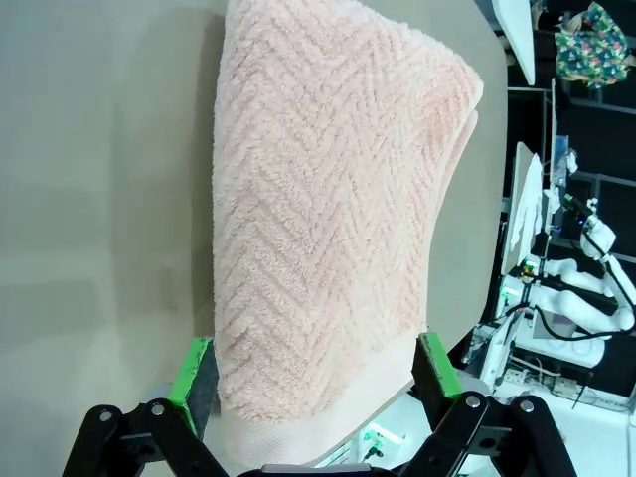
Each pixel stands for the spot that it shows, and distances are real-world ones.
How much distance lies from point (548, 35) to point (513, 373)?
3797 mm

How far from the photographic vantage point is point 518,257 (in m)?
1.657

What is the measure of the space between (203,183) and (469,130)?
0.199m

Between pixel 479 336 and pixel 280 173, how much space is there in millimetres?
2623

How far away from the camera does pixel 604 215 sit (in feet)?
9.759

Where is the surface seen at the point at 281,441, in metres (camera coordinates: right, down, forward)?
(-0.018, 0.102, 0.167)

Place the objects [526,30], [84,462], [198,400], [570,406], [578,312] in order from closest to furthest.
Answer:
[84,462]
[198,400]
[526,30]
[578,312]
[570,406]

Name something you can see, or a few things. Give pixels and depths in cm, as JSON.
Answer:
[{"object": "towel", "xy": [328, 220], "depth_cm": 16.4}]

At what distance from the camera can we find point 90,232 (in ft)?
0.450

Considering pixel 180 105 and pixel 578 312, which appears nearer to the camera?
pixel 180 105

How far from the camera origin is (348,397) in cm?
20.1

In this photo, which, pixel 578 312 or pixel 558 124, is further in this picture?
pixel 558 124

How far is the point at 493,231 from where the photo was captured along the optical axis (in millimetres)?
687

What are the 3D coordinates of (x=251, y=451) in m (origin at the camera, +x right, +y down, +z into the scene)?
(-0.034, 0.109, 0.167)

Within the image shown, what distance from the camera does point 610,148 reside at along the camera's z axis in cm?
280.4

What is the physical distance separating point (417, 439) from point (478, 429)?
25.41 inches

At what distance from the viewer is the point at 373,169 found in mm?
189

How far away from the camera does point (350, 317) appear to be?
192 millimetres
